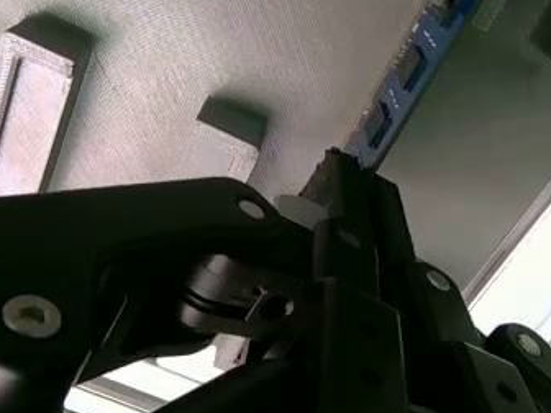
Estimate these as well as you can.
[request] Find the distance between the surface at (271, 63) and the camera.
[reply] 16.1 cm.
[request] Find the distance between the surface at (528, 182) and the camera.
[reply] 17.2 cm.
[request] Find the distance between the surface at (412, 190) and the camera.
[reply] 17.5 cm.
